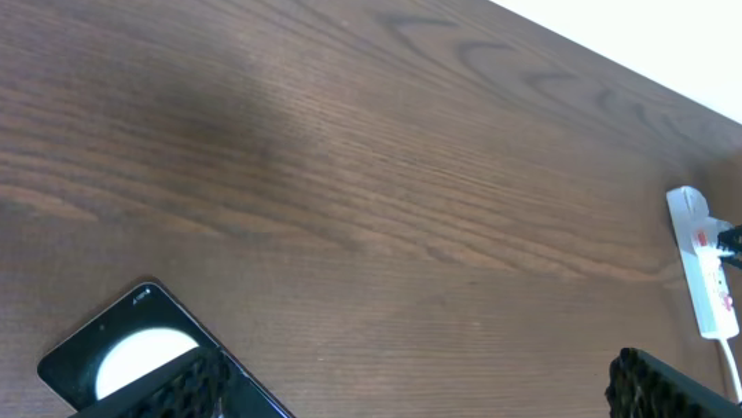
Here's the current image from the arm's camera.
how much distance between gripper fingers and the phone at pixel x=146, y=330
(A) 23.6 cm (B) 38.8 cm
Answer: A
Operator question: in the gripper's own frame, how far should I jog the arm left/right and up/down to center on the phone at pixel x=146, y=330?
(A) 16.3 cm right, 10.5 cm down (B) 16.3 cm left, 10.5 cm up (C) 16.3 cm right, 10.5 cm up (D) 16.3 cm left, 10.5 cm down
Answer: D
